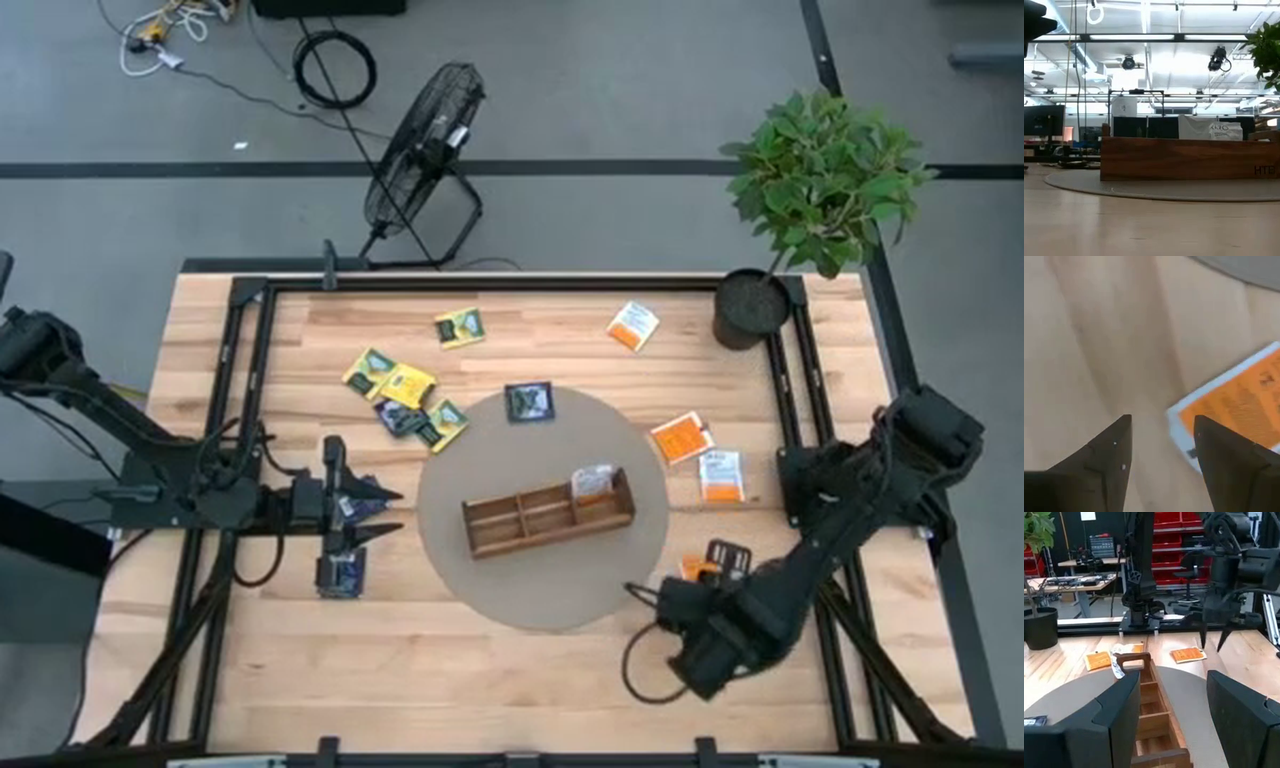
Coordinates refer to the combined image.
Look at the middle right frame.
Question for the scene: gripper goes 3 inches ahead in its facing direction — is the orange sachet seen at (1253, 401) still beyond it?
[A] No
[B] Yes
[A]
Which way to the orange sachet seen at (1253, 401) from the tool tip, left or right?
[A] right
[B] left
[A]
